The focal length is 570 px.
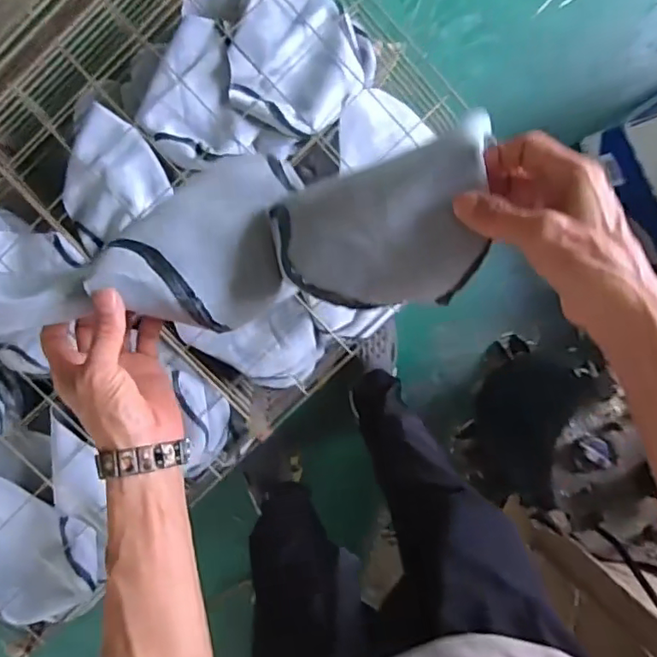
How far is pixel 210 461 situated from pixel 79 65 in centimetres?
69.4

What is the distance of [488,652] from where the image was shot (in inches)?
20.09

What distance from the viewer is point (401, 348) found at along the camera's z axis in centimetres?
131.7

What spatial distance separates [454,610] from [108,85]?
925 millimetres

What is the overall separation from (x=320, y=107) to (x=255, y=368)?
1.406ft

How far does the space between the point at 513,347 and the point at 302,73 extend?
795 millimetres

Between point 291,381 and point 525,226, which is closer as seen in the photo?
point 525,226

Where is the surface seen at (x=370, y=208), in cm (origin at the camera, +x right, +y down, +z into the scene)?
(2.9, -8.4, 40.3)

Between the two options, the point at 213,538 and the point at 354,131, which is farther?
the point at 213,538

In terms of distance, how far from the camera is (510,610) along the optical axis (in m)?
0.561

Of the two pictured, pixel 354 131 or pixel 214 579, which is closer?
pixel 354 131

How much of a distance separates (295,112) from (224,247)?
0.519m

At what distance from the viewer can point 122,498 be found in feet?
1.237

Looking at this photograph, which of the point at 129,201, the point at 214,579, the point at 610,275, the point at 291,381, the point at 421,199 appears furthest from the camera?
the point at 214,579

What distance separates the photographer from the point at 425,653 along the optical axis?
0.522 metres

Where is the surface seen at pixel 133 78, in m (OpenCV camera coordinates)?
(-0.321, -0.411, 0.931)

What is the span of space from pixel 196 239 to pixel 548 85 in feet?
4.074

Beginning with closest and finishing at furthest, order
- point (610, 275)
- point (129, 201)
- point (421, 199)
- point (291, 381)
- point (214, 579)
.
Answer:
1. point (610, 275)
2. point (421, 199)
3. point (129, 201)
4. point (291, 381)
5. point (214, 579)

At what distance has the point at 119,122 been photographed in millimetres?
888

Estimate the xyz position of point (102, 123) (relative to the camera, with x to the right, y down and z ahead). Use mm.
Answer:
(-353, -319, 878)

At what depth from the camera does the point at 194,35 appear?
87.8cm

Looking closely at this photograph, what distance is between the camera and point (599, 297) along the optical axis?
13.25 inches

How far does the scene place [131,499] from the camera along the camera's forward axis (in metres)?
0.379
